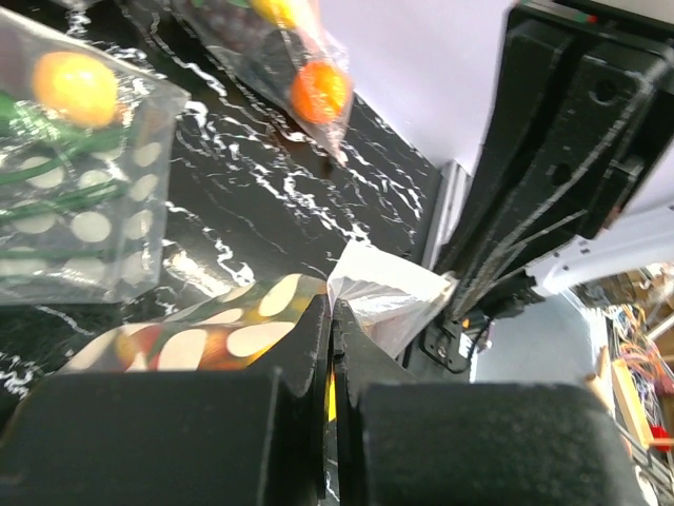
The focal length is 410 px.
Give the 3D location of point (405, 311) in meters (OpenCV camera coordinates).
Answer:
(0.030, 0.024, 0.181)

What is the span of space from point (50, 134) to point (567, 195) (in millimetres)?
385

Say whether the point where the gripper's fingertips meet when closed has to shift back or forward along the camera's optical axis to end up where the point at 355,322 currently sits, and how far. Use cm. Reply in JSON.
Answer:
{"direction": "back", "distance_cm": 3.3}

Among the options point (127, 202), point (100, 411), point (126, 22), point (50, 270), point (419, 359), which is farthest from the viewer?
point (419, 359)

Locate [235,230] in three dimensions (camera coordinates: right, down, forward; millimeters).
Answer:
(-111, -28, 441)

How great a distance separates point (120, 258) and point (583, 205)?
1.109 feet

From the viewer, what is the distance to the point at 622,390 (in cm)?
284.4

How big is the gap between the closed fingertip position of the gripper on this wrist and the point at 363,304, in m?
0.02

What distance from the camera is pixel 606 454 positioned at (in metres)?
0.03

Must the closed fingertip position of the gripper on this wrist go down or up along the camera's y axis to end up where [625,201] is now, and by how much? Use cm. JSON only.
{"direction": "up", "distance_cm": 4.4}

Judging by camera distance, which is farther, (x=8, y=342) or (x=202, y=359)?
(x=8, y=342)

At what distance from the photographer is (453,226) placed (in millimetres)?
710

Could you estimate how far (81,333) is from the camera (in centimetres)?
32.1

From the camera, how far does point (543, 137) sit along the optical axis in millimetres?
161

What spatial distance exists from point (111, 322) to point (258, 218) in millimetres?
188

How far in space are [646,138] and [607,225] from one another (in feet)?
0.15

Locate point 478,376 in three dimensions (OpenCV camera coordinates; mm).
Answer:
(211, 180, 615)

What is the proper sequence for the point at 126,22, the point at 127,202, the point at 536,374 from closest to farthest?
the point at 127,202, the point at 126,22, the point at 536,374

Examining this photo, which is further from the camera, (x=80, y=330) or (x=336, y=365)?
(x=80, y=330)

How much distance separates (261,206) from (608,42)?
1.255ft

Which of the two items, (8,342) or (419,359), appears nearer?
(8,342)

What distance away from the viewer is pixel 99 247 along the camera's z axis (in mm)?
345

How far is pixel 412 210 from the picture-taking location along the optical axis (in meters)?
0.66

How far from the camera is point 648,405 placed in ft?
10.01

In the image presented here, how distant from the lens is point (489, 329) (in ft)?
2.19

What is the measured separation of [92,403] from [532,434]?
0.03 meters

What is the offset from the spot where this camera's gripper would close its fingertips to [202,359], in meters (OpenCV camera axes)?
(-0.052, 0.022, 0.013)
